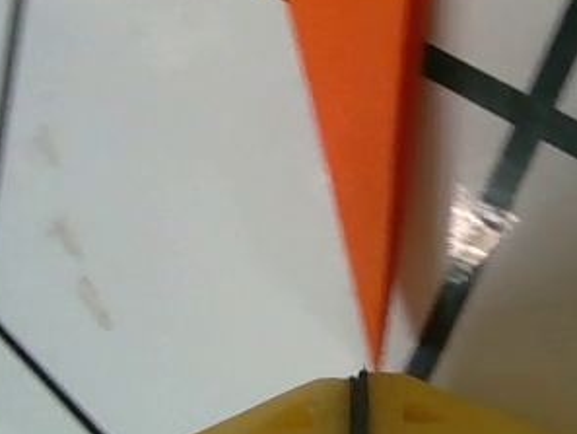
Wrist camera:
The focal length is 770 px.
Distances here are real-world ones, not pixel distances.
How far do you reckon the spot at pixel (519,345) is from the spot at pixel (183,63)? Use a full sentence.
In the real scene, the spot at pixel (519,345) and the spot at pixel (183,63) are separated by 6.6 cm, point to point.
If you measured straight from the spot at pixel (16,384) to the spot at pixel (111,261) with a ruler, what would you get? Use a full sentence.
Going straight from the spot at pixel (16,384) to the spot at pixel (111,261) covers 5.1 cm.
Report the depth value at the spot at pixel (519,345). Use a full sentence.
The spot at pixel (519,345) is at a depth of 9.5 cm.
